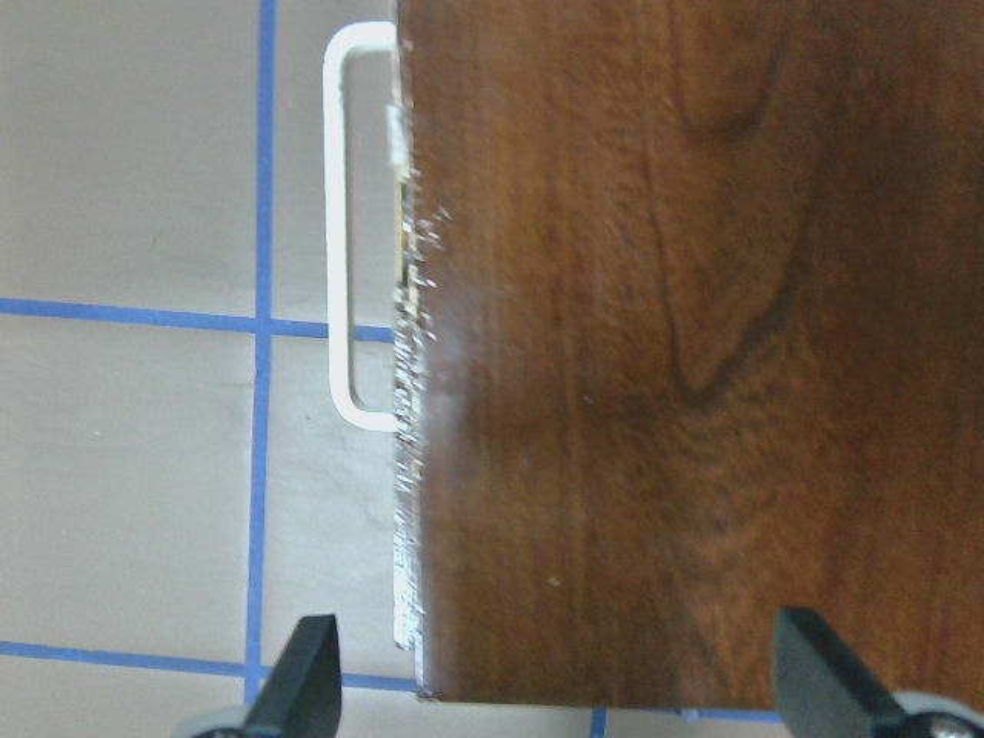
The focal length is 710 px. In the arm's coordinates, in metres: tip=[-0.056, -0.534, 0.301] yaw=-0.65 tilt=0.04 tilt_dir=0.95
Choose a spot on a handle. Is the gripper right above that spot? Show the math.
Handle: at (357, 39)
Spot straight below the gripper: (533, 512)
Gap right in the picture ≈ -0.066 m
Gap up in the picture ≈ 0.185 m
Picture right, in the arm's axes = (cos(yaw), sin(yaw)) = (cos(-0.65), sin(-0.65)) = (0.796, -0.605)
Picture up, in the arm's axes = (-sin(yaw), cos(yaw)) = (0.605, 0.796)
Move = gap right × picture right + gap up × picture up = -0.066 × (0.796, -0.605) + 0.185 × (0.605, 0.796) = (0.059, 0.187) m
New position = tip + move = (-0.056, -0.534) + (0.059, 0.187) = (0.003, -0.347) m
Distance to move = √(0.059² + 0.187²) = 0.196 m
Lined up (within 0.02 m)? 0.196 ≥ 0.02, so no
